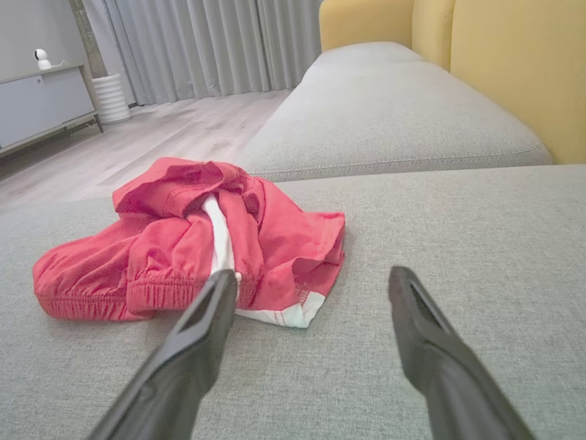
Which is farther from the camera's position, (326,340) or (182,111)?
(182,111)

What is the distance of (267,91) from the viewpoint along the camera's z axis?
3735mm

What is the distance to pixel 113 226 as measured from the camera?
0.987 ft

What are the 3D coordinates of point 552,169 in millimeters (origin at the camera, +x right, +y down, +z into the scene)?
(289, -56, 408)

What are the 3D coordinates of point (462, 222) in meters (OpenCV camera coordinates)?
(0.141, 0.002, 0.307)

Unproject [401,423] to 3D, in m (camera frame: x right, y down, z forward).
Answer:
(0.051, 0.095, 0.167)

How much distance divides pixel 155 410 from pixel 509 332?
20.2cm

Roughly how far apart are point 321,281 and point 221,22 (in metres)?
3.85

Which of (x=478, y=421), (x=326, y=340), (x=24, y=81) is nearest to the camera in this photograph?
(x=478, y=421)

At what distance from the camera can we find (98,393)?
0.681ft

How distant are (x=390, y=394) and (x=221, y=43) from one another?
12.907 ft

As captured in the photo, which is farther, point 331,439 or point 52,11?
point 52,11

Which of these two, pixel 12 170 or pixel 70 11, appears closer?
pixel 12 170

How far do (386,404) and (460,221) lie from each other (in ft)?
0.61

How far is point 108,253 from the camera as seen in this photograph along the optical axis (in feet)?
0.86

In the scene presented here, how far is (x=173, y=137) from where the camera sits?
2.50 metres

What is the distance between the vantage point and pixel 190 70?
3.81 meters

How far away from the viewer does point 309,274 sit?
0.844 feet

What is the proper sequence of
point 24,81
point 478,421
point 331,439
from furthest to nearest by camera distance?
point 24,81, point 331,439, point 478,421

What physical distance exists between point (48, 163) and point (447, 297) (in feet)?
8.83

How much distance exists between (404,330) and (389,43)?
261.8 cm

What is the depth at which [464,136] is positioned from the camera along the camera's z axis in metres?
0.61

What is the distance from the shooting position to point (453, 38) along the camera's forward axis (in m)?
1.39
